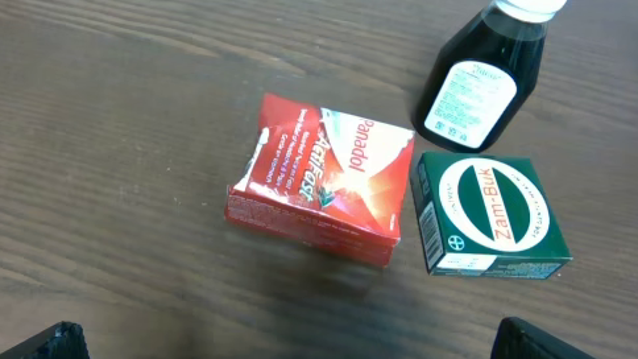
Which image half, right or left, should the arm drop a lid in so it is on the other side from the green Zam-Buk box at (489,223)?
left
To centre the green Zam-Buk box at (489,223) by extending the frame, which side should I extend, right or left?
right
